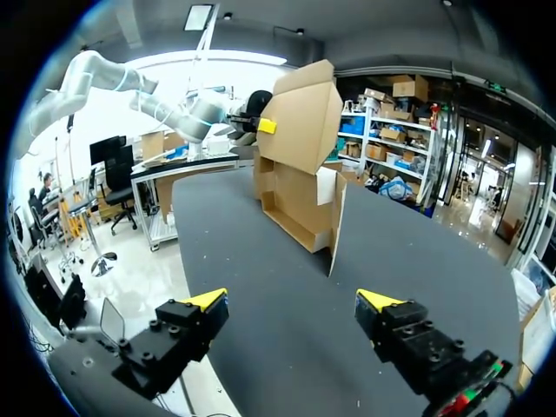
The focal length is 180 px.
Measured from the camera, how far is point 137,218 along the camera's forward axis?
1705 millimetres

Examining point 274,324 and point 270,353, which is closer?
point 270,353

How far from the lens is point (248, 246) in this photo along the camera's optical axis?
0.32m

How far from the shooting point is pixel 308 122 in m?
0.24

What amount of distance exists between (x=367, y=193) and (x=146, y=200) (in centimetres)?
269.9

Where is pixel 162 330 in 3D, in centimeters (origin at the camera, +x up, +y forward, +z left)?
(-4.4, 5.1, 5.2)

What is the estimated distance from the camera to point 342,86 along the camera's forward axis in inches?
124.07

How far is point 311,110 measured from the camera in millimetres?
238

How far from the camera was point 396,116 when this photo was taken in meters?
1.99

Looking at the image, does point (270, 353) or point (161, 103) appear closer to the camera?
point (270, 353)

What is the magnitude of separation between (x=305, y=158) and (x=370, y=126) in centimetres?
299.7

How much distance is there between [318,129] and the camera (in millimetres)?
228

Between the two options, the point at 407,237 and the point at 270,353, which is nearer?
the point at 270,353

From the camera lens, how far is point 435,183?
206.1cm

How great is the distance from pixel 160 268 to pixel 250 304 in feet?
4.75

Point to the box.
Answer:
(300, 174)

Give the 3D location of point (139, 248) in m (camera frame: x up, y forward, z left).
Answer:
(-0.265, 1.362, 1.523)

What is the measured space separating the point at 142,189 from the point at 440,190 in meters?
4.11
